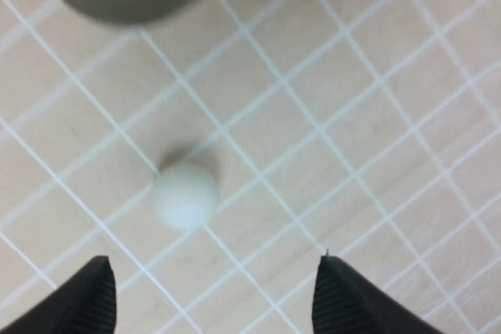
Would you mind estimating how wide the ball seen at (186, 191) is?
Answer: Approx. 4 cm.
